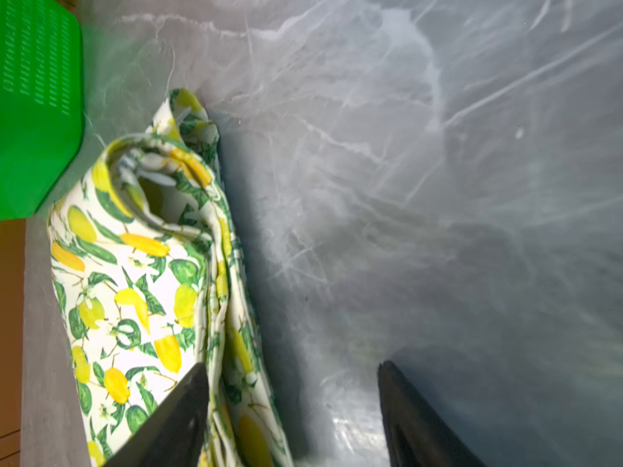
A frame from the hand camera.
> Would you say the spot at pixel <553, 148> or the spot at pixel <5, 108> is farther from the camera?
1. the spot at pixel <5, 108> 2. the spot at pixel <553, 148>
1.
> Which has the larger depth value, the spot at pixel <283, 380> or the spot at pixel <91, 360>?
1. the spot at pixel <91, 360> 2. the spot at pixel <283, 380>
1.
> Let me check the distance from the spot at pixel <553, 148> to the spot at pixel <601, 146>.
0.009 meters.
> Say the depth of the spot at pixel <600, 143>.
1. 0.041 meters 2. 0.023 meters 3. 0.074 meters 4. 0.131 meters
3.
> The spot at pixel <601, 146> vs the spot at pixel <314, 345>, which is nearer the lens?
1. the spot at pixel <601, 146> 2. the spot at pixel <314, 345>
1.
